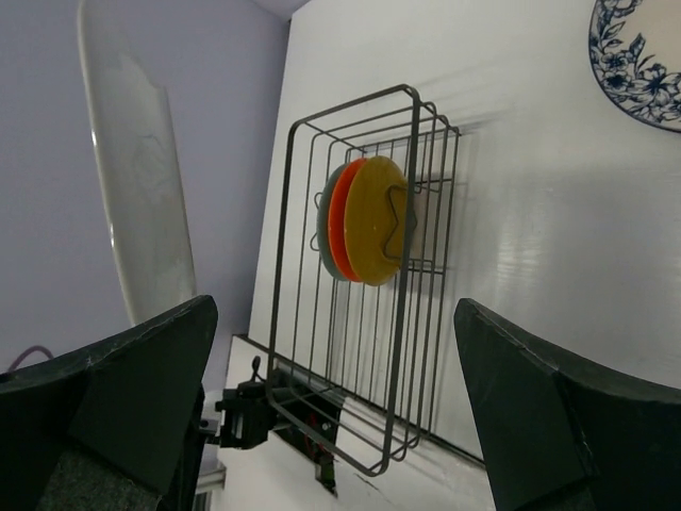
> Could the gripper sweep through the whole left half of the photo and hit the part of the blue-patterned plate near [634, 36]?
no
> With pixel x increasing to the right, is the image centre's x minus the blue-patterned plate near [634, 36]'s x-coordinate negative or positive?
negative
